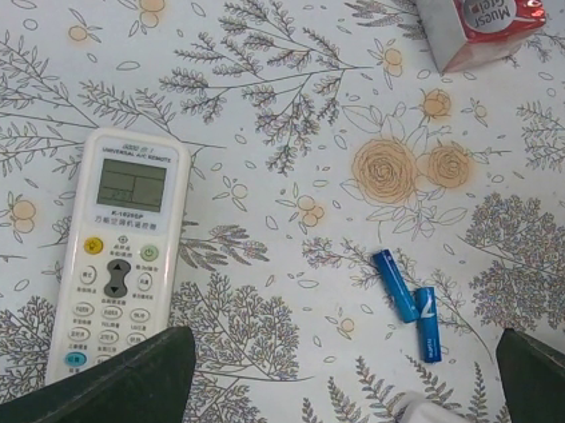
Prompt: How far away does the white remote control @ <114, 302> sit from the point where this was shot? A rough figure will do. Say it as you would aloud.
Response: ten inches

Prompt: State whether the white remote control @ <114, 302> appears left or right of the gripper.
Response: left

